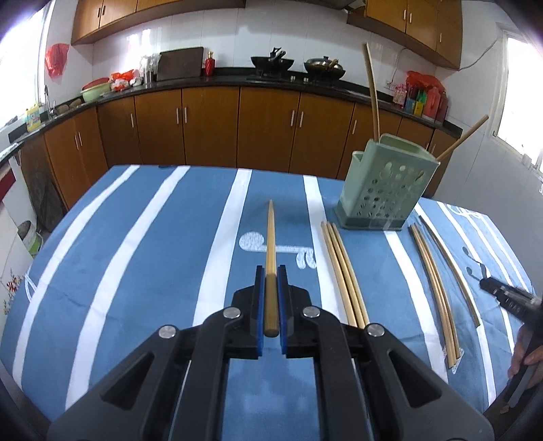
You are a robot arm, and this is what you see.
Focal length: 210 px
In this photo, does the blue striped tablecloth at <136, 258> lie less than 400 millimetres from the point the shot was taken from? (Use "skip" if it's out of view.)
yes

